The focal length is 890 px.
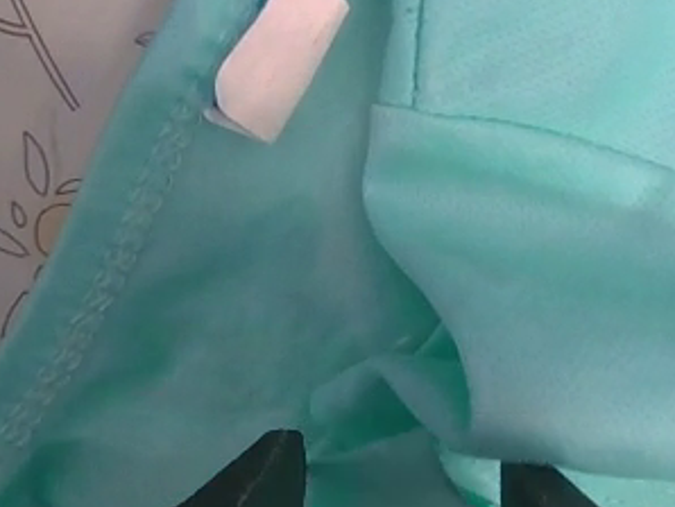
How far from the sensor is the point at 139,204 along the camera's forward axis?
0.153 metres

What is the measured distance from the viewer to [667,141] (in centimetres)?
15.6

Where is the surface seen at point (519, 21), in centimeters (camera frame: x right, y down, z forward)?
(3.0, -3.8, 14.7)

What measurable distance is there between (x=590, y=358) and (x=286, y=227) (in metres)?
0.057

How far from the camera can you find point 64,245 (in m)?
0.151

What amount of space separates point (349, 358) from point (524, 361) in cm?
3.8

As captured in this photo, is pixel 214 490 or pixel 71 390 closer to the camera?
pixel 214 490

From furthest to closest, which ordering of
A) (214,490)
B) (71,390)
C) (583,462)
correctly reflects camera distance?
(71,390)
(583,462)
(214,490)

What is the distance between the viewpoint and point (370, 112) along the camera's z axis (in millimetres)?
155

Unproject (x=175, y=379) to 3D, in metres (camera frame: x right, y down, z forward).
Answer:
(-0.029, 0.023, 0.164)

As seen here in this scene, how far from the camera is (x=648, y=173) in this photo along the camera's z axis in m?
0.155

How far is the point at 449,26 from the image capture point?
0.477 feet

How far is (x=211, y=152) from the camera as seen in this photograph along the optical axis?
154 mm

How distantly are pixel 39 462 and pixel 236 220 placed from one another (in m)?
0.057

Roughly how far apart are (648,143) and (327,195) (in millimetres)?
57

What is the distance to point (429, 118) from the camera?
14.7cm

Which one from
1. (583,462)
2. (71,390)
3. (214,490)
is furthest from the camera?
(71,390)

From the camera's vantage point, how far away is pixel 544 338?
139 millimetres

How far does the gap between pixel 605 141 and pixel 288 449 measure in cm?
7.5

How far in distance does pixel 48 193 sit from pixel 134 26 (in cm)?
3.2

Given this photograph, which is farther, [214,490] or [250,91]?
[250,91]

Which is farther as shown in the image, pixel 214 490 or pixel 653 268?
pixel 653 268

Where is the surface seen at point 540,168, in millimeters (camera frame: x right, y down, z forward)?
(34, -14, 151)
